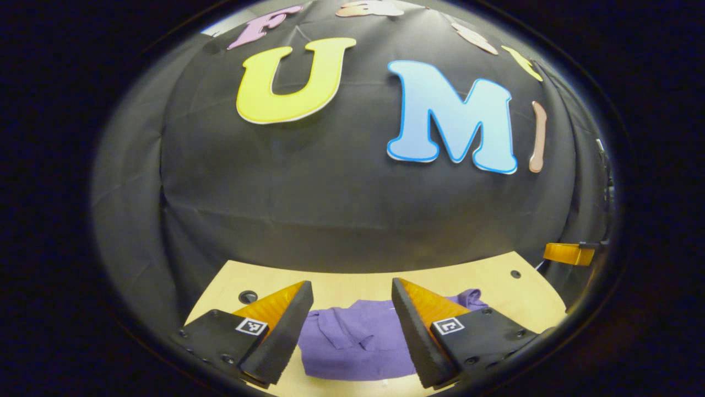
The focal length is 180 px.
Checking: how far is the spot at x=223, y=155 from my camera right now? Tell me briefly.
=> That's 37.5 cm.
Checking: how far is the spot at x=229, y=307 from my camera right now? Tell me briefly.
=> That's 29.0 cm.
Checking: how far is the spot at x=402, y=187 from my camera right now? Tell me briefly.
=> That's 37.4 cm.
Checking: how far is the spot at x=419, y=301 from my camera right now? Tell me briefly.
=> That's 9.6 cm.
